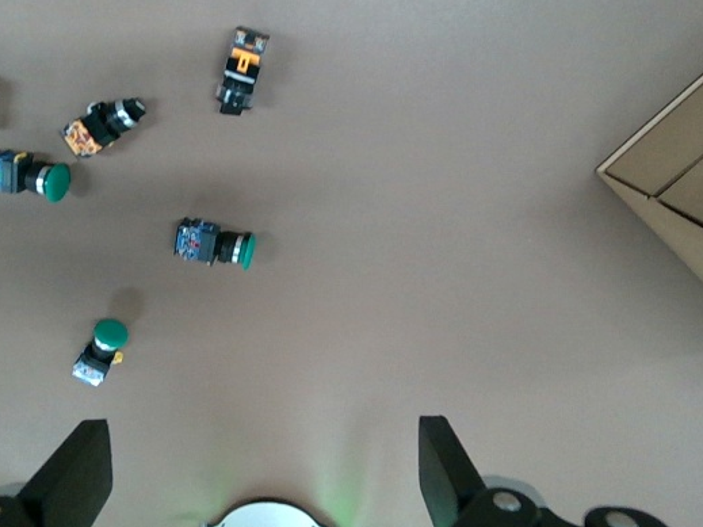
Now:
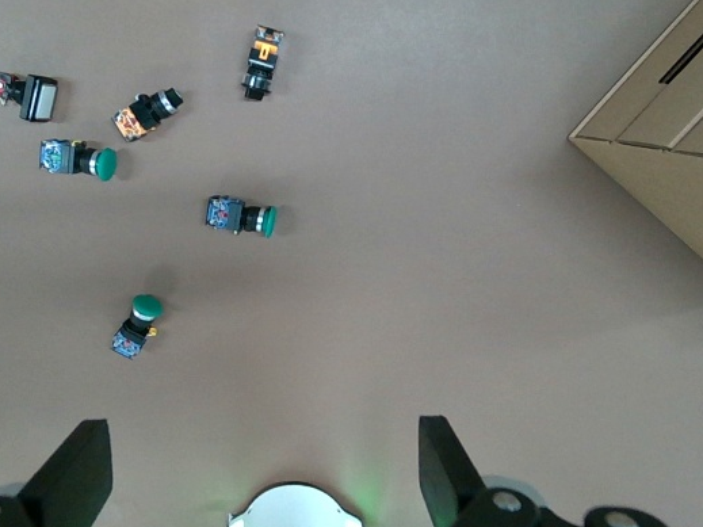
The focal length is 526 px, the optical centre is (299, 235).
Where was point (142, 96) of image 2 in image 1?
[96, 107]
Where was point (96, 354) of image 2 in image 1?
[58, 374]
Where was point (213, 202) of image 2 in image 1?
[182, 230]
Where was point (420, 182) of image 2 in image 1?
[421, 212]
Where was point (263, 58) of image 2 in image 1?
[242, 71]
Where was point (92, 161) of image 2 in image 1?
[40, 180]
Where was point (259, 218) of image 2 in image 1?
[235, 249]
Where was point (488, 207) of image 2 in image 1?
[496, 242]
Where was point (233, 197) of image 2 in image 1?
[206, 221]
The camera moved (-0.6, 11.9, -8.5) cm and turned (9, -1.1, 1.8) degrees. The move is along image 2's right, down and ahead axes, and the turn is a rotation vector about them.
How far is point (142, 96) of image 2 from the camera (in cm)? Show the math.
In image 1: (96, 107)
Lens distortion: small
Without the rotation = (96, 107) rotated by (-9, 1.1, -1.8) degrees = (110, 199)
Shift in y = 199 - 96 = 103 px
Pixels from centre = 199 - 235 = -36 px
Depth = (focal length · move down - pixels from centre · move ahead) / shift = (526 · 11.9 - (-36) · (-8.5)) / 103 = (6259.4 - 306) / 103 = 5953.4 / 103 = 57.8 cm
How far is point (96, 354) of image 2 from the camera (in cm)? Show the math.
In image 1: (58, 374)
Lens distortion: small
Without the rotation = (58, 374) rotated by (-9, 1.1, -1.8) degrees = (63, 473)
Shift in y = 473 - 354 = 119 px
Pixels from centre = 473 - 235 = 238 px
Depth = (focal length · move down - pixels from centre · move ahead) / shift = (526 · 11.9 - 238 · (-8.5)) / 119 = (6259.4 - (-2023)) / 119 = 8282.4 / 119 = 69.6 cm
